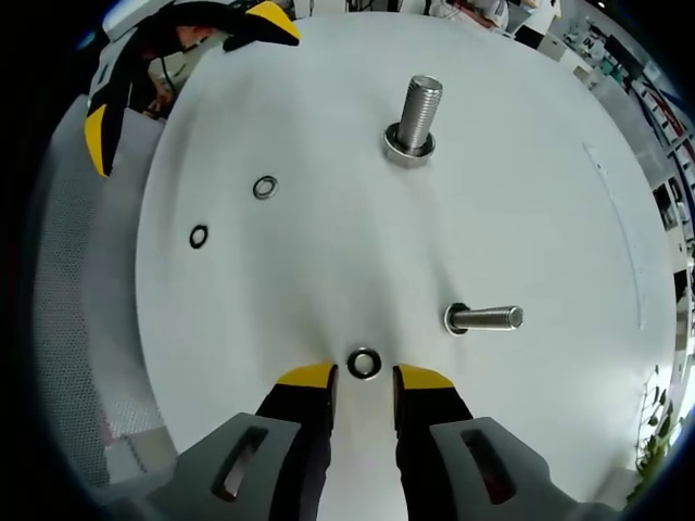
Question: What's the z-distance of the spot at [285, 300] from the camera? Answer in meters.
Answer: Approx. 0.130 meters.

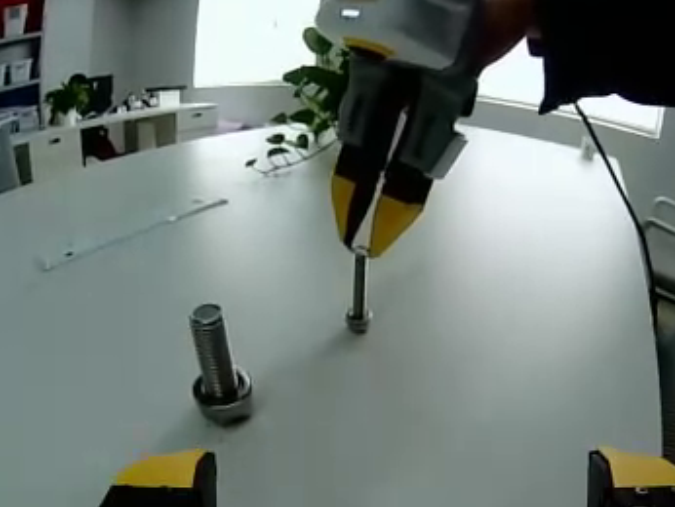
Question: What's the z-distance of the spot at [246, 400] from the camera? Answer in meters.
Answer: Approx. 0.216 meters.

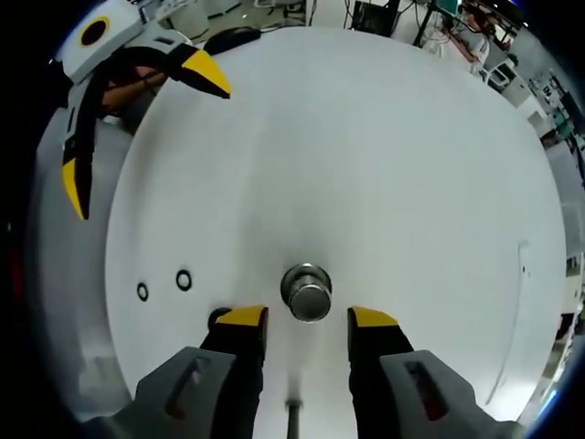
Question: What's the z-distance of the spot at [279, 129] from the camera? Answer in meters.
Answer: Approx. 0.170 meters.

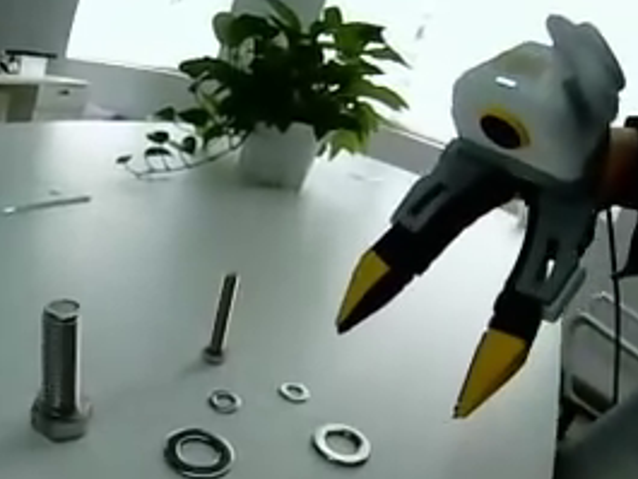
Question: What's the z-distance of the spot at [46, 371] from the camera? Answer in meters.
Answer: Approx. 0.209 meters.

